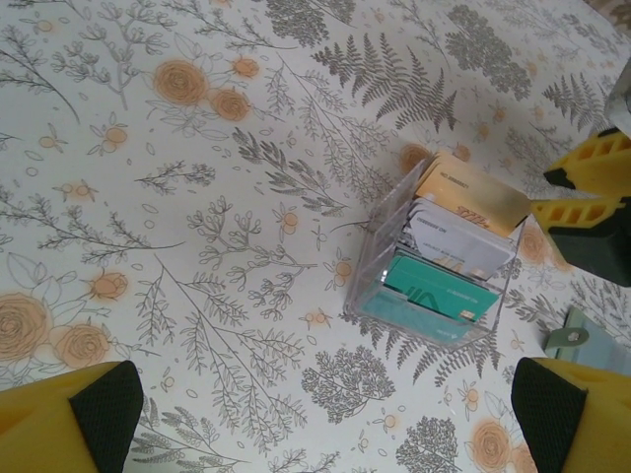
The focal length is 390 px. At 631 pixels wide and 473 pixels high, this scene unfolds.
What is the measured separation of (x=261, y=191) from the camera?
0.300 m

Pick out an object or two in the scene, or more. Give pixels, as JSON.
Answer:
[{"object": "clear box", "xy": [367, 276]}]

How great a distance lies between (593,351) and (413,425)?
0.209m

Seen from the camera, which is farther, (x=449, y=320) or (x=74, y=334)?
(x=449, y=320)

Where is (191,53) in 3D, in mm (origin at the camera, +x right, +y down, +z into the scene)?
(-102, -147, 306)

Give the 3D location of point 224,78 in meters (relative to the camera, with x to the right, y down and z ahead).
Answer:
(-0.077, -0.129, 0.311)

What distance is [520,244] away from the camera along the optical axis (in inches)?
14.99

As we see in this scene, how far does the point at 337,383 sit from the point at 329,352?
0.024 metres

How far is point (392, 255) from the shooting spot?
0.267m

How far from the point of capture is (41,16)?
0.896 feet

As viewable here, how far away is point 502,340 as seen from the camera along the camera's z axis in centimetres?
34.6

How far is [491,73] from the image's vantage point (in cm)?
42.5

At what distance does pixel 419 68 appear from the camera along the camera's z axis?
0.389 m

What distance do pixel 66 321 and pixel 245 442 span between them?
139mm

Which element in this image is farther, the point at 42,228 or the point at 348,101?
the point at 348,101

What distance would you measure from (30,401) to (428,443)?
0.977ft

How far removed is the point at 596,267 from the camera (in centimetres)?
22.3

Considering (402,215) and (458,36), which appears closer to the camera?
(402,215)
